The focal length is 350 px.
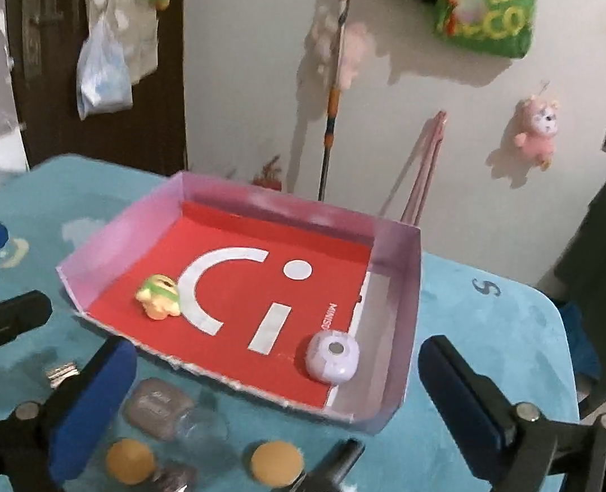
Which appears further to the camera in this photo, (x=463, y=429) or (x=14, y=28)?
(x=14, y=28)

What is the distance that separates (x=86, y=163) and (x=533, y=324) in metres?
0.807

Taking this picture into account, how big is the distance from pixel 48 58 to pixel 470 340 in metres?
1.130

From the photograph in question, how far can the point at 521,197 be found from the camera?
1.167m

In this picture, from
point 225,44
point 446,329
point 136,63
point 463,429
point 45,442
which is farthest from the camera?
point 225,44

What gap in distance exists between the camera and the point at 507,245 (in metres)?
1.306

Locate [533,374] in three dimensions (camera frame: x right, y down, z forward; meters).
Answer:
(0.259, 0.143, 0.303)

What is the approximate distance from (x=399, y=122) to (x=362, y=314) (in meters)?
1.015

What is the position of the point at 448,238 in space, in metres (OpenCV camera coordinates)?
(0.624, -0.031, 1.383)

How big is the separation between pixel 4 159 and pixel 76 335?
2.144 feet

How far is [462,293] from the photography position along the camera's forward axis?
0.400 metres

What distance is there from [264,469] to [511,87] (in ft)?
4.207

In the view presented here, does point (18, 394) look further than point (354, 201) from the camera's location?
No

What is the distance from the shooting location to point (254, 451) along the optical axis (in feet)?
0.726

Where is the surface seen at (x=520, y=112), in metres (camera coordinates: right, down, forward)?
(0.792, -0.470, 0.991)

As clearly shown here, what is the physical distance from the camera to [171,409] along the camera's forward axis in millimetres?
235

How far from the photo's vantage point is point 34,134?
0.708m

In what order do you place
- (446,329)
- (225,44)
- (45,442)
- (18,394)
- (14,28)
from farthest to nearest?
(225,44) > (14,28) > (446,329) > (18,394) > (45,442)

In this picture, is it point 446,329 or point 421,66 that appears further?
point 421,66

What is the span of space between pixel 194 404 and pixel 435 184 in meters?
1.240

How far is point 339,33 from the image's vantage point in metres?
0.965

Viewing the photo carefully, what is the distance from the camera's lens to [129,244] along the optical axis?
14.26 inches

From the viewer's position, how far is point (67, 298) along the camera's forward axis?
322mm
